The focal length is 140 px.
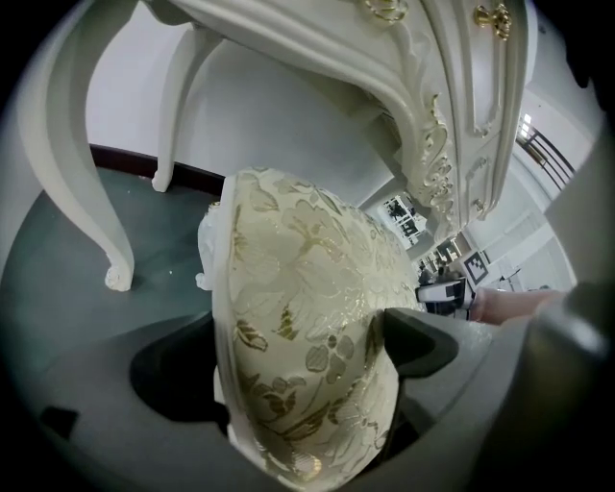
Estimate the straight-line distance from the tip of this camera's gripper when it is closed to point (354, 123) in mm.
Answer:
572

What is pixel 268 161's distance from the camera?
1.662 ft

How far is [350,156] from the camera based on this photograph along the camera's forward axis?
0.529 m

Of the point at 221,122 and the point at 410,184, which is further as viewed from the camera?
the point at 221,122

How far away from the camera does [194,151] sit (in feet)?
1.289

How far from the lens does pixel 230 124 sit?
1.158 ft

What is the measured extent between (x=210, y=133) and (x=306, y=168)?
378 millimetres

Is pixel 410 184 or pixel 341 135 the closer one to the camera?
pixel 410 184

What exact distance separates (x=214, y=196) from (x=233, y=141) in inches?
11.39

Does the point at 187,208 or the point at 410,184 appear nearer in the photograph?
the point at 410,184

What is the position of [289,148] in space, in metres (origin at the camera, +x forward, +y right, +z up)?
(0.472, -0.064, 0.350)

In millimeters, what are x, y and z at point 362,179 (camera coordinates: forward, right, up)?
(651, 271, 318)

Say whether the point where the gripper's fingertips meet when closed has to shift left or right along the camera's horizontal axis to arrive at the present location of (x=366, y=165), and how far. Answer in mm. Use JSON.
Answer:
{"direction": "right", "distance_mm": 258}

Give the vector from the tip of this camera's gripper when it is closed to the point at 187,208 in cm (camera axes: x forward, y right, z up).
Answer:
(37.9, -49.8, 20.2)

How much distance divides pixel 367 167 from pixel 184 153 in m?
0.754

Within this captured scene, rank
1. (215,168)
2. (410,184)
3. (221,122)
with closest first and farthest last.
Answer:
(410,184)
(221,122)
(215,168)

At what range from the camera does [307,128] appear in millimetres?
413

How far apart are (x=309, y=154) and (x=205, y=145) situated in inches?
15.21

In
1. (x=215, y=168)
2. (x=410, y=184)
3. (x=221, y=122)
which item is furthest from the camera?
(x=215, y=168)

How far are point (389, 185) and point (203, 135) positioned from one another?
2.737 feet

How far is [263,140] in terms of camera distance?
43.1 centimetres

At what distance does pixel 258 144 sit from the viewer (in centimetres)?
43.8

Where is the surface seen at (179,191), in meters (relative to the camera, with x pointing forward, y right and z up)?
(0.494, -0.562, 0.230)

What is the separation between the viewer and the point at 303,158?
51.6 cm

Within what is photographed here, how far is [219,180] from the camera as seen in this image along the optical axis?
0.533 metres

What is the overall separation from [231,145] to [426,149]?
55.5 cm
